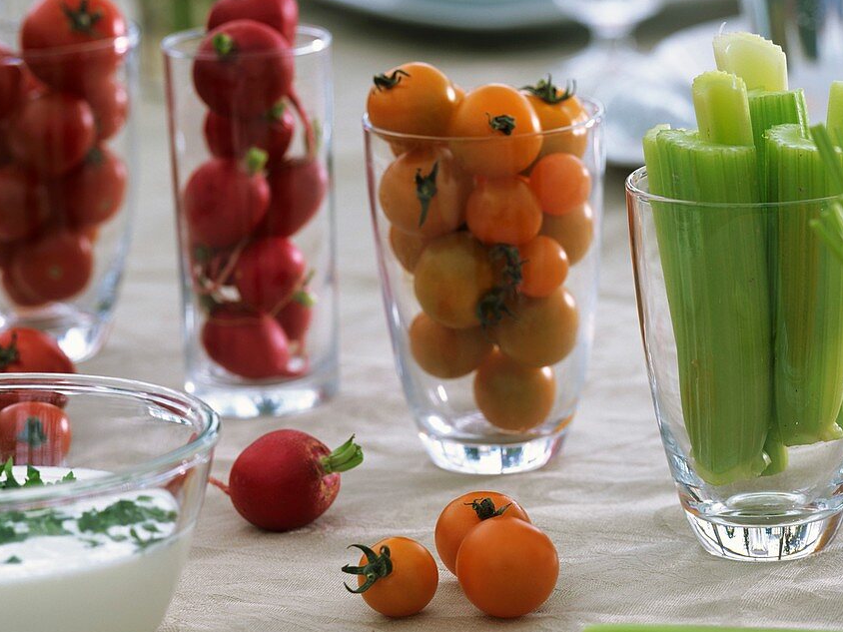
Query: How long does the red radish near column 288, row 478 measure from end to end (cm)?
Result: 3.9 cm
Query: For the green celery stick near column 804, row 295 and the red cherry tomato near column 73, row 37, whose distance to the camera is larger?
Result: the red cherry tomato
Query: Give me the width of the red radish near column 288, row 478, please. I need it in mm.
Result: 28 mm
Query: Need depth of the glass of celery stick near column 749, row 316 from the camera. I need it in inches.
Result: 24.7 in
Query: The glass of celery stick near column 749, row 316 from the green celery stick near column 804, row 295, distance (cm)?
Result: 1.5 cm
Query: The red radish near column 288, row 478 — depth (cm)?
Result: 67.0 cm
